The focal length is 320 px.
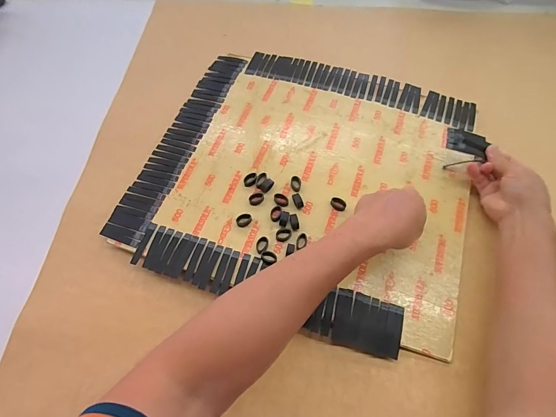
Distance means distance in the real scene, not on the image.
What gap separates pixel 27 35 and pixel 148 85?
0.834ft

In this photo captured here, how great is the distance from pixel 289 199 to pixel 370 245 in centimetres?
15.9

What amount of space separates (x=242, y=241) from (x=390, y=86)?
36.1cm

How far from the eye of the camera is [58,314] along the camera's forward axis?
39.8 cm

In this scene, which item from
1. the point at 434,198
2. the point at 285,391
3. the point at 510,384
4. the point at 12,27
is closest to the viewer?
the point at 510,384

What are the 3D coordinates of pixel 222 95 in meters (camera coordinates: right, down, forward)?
(-0.092, -0.189, 0.538)

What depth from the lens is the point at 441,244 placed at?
1.385 ft

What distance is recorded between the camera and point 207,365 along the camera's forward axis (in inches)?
9.49

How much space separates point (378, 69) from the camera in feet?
1.883

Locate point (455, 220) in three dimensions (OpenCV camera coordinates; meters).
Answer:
(0.241, 0.016, 0.439)

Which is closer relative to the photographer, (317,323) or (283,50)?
(317,323)

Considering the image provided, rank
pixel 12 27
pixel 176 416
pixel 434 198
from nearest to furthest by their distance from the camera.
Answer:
pixel 176 416
pixel 434 198
pixel 12 27

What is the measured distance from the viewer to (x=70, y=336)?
0.388 metres

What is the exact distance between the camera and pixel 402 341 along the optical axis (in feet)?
1.220

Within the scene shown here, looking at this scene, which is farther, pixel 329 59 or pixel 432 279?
pixel 329 59

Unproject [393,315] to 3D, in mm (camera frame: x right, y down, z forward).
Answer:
(135, 125, 379)

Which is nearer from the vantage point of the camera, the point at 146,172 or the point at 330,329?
the point at 330,329

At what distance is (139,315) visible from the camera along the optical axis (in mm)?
395

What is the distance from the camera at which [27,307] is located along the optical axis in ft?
1.312

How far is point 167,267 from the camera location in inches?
15.88

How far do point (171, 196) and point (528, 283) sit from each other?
0.438 metres

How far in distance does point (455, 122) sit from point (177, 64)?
19.48 inches

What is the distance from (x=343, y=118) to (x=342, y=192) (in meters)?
0.135
